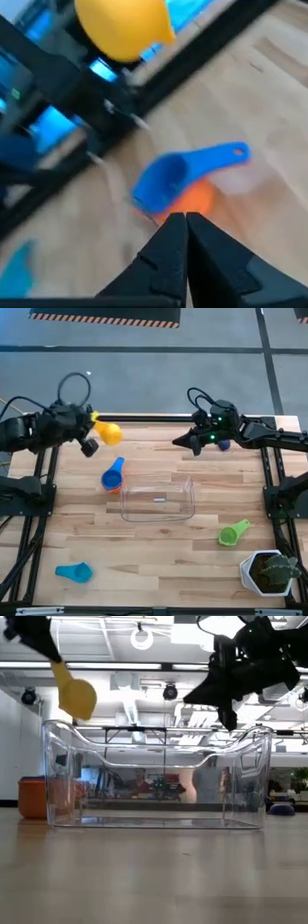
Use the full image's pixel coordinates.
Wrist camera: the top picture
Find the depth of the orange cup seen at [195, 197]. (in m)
0.364

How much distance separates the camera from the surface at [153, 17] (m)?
0.243

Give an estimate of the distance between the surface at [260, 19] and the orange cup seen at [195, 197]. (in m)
0.350

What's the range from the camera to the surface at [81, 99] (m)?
0.576

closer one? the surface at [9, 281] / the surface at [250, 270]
surface at [250, 270]

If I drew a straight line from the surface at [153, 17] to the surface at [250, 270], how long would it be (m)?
0.214

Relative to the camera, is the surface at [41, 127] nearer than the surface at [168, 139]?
no

